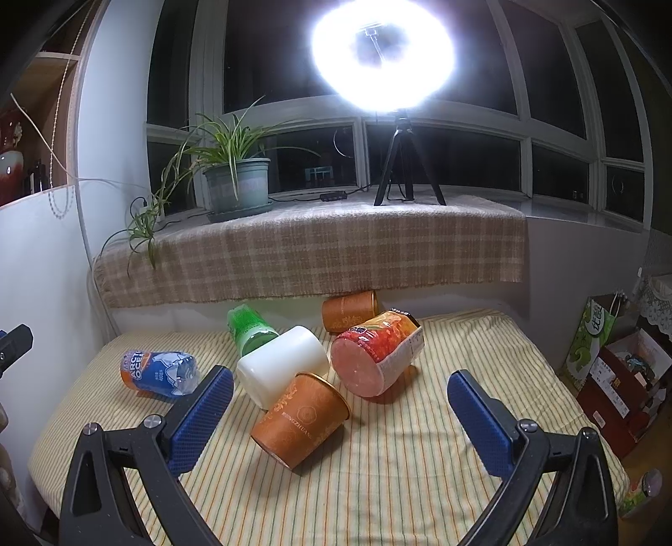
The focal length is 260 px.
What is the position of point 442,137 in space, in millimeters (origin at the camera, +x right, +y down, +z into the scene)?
(509, -735, 1004)

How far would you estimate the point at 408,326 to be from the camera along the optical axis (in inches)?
12.04

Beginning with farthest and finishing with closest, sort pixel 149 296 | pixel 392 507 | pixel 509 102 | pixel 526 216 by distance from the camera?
pixel 509 102 > pixel 149 296 > pixel 526 216 > pixel 392 507

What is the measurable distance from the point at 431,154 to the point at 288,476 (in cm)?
128.4

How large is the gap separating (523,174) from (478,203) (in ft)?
3.500

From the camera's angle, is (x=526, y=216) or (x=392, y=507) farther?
(x=526, y=216)

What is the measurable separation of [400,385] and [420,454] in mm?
104

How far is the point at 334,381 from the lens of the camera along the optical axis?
1.065 ft

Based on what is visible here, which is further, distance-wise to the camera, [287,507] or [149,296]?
[149,296]

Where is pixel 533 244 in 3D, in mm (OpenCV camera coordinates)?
(389, -91, 393)

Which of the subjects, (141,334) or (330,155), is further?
(330,155)

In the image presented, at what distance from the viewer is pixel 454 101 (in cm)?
90.6

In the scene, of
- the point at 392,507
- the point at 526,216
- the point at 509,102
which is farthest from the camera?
the point at 509,102

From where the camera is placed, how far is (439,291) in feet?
1.438

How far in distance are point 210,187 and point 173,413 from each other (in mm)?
529

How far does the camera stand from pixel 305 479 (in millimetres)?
196

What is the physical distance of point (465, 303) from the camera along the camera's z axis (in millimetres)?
446

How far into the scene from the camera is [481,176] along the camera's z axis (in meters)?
1.079

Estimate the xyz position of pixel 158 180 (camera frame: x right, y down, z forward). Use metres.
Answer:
(-0.621, -0.383, 0.677)

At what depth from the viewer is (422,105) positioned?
0.919 m

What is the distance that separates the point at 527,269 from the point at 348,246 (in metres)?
0.367

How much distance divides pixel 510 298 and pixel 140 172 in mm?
1050

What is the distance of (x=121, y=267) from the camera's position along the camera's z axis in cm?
41.2
